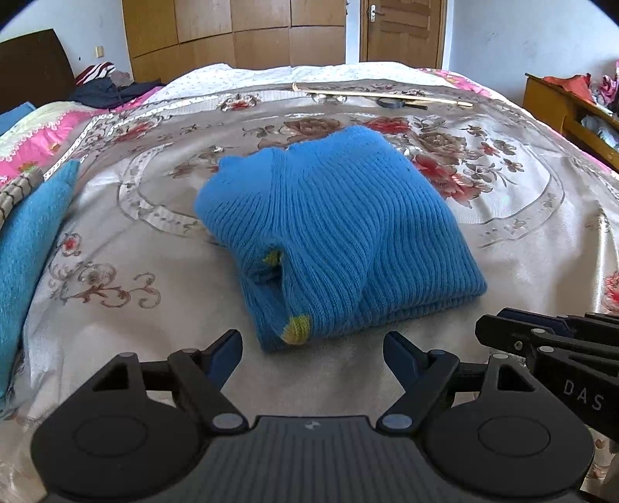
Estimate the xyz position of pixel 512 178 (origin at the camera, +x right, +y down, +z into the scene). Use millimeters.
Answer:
(287, -129, 325)

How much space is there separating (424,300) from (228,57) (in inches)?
89.03

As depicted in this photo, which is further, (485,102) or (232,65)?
(232,65)

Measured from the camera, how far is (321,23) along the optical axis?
1543 mm

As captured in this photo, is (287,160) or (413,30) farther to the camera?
(413,30)

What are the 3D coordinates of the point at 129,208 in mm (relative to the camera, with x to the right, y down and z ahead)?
(-208, -68, 275)

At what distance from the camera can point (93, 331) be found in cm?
15.7

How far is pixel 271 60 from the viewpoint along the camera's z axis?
1717 mm

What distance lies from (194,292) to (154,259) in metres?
0.057

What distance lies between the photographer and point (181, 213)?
0.263 meters

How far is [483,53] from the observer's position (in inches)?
65.32

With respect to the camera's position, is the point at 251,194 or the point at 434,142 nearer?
the point at 251,194

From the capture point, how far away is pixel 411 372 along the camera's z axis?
0.334 ft

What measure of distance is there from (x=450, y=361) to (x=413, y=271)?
0.092 metres

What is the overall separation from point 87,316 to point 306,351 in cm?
16.4

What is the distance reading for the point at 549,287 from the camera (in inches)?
7.84

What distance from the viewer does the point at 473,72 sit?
6.261ft

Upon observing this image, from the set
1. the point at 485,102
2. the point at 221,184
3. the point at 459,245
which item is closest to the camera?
the point at 459,245

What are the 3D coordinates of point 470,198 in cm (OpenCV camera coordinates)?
(18.4, -8.1, 29.2)

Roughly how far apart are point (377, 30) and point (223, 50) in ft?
4.791

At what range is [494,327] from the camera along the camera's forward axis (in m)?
0.132

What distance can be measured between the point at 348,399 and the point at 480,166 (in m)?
0.371

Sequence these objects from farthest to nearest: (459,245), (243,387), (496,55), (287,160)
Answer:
1. (496,55)
2. (287,160)
3. (459,245)
4. (243,387)
